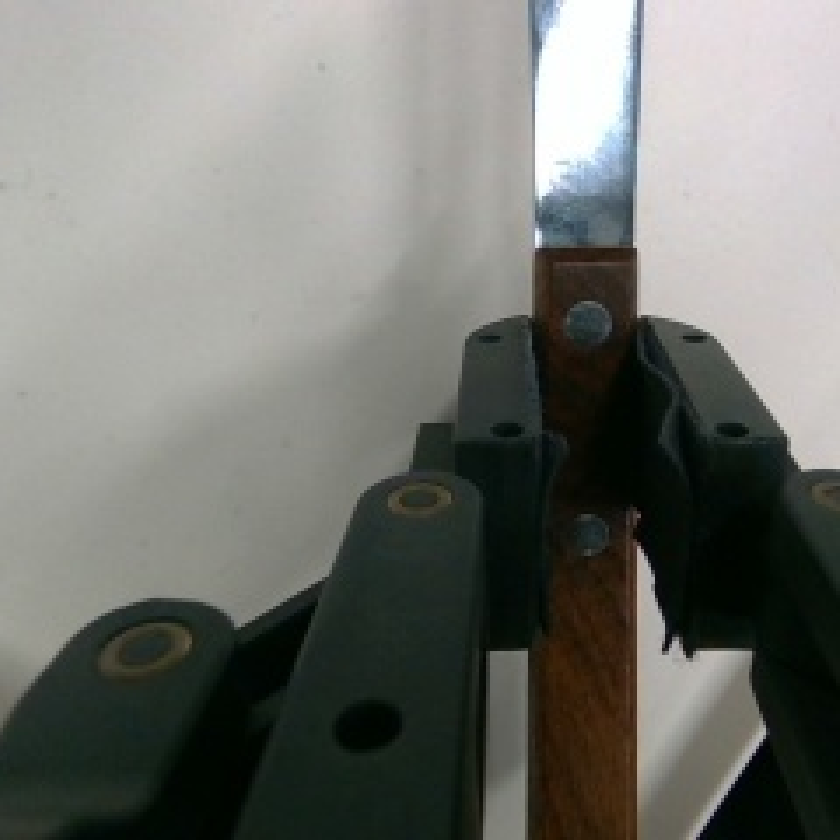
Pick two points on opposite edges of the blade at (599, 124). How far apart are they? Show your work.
Real span ≈ 1.2 cm
Edges: (537, 124), (635, 124)
Span in the image = 635 - 537 = 98 px
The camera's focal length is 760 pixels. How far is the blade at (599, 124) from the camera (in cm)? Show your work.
Distance = focal length × real span / span in the image = 760 × 1.2 / 98 = 9.3 cm
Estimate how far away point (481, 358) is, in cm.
9.9
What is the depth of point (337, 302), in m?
0.110
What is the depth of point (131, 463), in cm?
10.2
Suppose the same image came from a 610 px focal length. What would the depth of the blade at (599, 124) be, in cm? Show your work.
Distance = focal length × real span / span in the image = 610 × 1.2 / 98 = 7.5 cm
